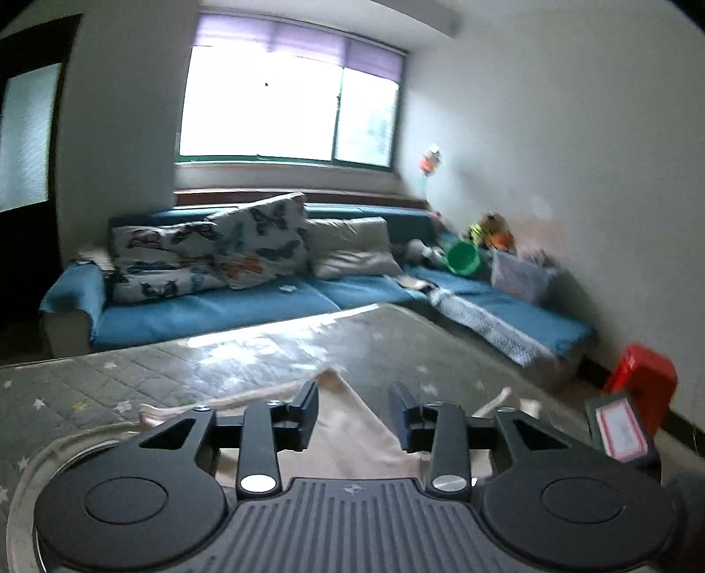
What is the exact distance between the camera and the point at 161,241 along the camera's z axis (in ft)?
4.745

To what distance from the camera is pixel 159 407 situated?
1.183 feet

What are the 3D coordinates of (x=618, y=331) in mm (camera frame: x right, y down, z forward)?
(1464, 123, 1373)

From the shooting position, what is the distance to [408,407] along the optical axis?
0.105m

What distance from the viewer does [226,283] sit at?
5.158ft

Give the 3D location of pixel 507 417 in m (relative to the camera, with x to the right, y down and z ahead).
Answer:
(0.044, 0.032, 0.084)

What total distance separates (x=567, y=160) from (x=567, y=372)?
123.6cm

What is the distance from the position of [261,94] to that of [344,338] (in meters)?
2.485

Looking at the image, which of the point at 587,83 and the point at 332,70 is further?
the point at 332,70

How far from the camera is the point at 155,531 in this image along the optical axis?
0.040 meters

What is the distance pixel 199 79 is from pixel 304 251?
1.696m

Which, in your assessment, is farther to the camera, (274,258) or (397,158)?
(397,158)

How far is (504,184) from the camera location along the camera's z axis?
1.946 m

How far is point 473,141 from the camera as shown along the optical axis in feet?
6.896

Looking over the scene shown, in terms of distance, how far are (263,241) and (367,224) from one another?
698 mm

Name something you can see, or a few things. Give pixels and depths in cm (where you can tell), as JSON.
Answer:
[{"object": "green bucket", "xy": [462, 258], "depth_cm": 209.0}, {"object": "red stool", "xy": [643, 379]}, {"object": "clear box", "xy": [520, 276]}, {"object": "blue sofa", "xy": [211, 309], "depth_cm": 133.1}]

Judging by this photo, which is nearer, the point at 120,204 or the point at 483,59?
the point at 120,204

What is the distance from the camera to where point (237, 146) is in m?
2.258
